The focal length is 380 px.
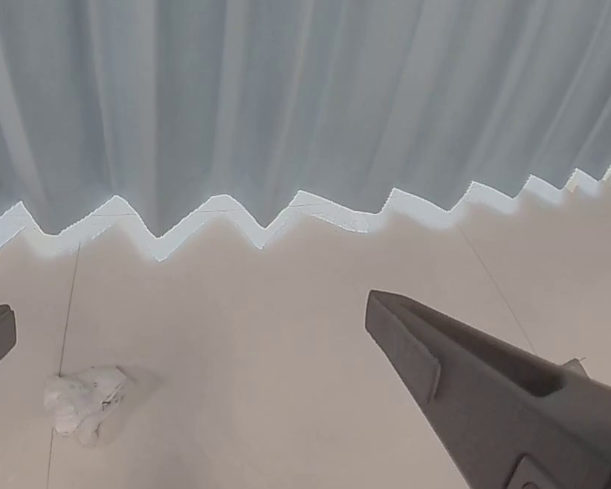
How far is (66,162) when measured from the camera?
21.26 inches

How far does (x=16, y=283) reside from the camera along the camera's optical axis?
1.877 ft

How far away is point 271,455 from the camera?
0.537 m

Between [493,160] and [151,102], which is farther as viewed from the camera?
[493,160]

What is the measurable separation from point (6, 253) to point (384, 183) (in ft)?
2.415

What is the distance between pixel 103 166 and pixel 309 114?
0.381 meters

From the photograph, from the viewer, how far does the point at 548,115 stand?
739mm

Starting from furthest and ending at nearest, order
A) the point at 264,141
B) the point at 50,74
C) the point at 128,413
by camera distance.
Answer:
the point at 264,141 → the point at 128,413 → the point at 50,74

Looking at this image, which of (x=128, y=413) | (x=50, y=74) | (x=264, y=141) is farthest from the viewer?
(x=264, y=141)

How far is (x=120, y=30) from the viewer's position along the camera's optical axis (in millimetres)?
394

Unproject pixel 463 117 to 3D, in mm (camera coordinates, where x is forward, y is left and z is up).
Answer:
(683, -297, 212)

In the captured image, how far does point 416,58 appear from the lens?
0.545m

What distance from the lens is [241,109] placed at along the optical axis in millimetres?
576

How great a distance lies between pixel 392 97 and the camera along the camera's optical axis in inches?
24.00

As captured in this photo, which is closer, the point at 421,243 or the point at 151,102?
the point at 151,102

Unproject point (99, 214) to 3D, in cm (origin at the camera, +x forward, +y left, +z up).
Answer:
(70.3, 40.4, 4.3)

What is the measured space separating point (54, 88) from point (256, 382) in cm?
53.1

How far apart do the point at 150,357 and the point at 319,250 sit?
1.180 ft

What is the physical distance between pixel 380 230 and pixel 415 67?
352 millimetres

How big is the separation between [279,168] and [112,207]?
357 mm

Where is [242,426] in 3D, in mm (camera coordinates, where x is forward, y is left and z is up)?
(552, 77, -261)

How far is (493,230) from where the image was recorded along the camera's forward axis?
0.869m
